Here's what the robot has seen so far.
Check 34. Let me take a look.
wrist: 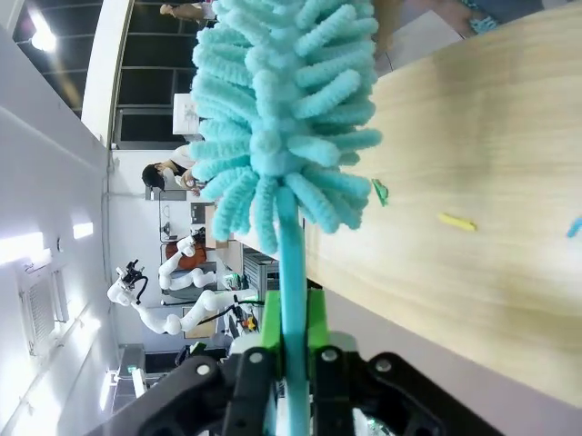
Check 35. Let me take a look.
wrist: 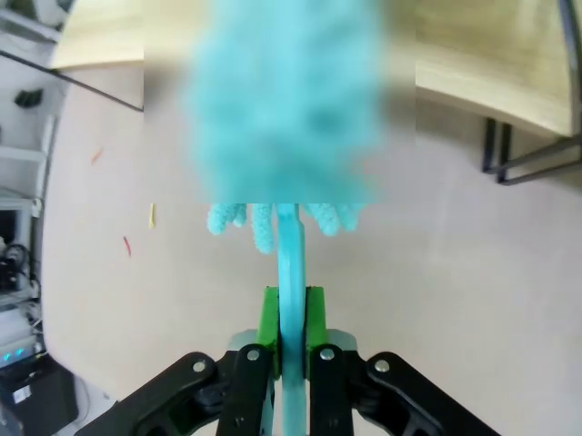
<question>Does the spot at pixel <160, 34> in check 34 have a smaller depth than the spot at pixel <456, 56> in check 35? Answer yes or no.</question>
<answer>no</answer>
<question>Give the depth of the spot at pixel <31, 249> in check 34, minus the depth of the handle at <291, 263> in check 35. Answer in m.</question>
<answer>2.09m</answer>
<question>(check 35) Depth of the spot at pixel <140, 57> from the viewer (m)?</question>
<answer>0.20m</answer>
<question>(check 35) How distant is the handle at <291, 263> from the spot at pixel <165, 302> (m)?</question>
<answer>0.32m</answer>
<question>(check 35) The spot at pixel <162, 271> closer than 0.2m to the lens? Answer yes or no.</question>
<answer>no</answer>
